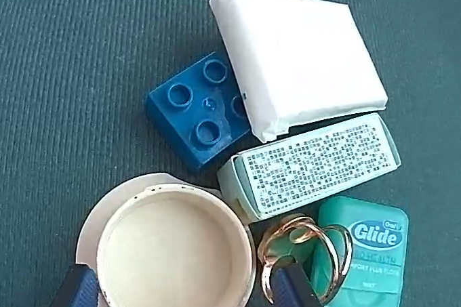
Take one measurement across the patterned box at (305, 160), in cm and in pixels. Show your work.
Actual span ≈ 2.3 cm
Edges: (297, 134), (319, 200)
Span in the image = √((319 − 297)² + (200 − 134)²) = 70 px
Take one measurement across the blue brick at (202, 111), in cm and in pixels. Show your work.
Actual span ≈ 3.3 cm
Edges: (178, 72), (228, 152)
Span in the image = √((228 − 178)² + (152 − 72)²) = 94 px
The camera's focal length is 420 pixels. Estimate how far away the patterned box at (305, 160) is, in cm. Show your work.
Depth = focal length × actual span / span in the image = 420 × 2.3 / 70 = 13.8 cm
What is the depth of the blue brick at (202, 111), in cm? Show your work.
Depth = focal length × actual span / span in the image = 420 × 3.3 / 94 = 14.7 cm
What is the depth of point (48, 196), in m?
0.147
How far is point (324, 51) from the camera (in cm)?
14.6
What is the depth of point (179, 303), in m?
0.123
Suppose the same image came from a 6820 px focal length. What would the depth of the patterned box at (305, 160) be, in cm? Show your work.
Depth = focal length × actual span / span in the image = 6820 × 2.3 / 70 = 224.1 cm
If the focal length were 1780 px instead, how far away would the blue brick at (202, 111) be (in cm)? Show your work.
Depth = focal length × actual span / span in the image = 1780 × 3.3 / 94 = 62.5 cm
